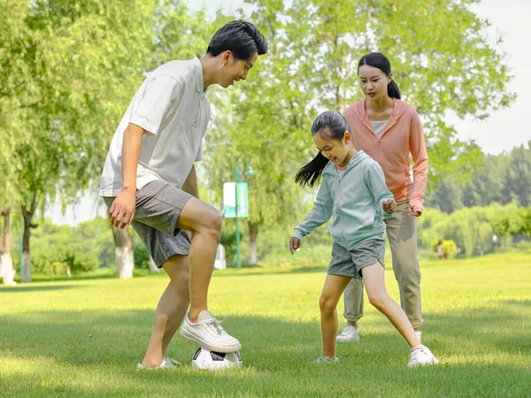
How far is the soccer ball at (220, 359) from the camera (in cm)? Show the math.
Edges: (192, 357), (242, 363)
True size ≈ 30.5 cm
Size in the image = sqrt((242 - 192)^2 + (363 - 357)^2) = 50 px
Focal length ≈ 860 px
Distance = focal length * true size / size in the image = 860 * 30.5 / 50 = 524.6 cm
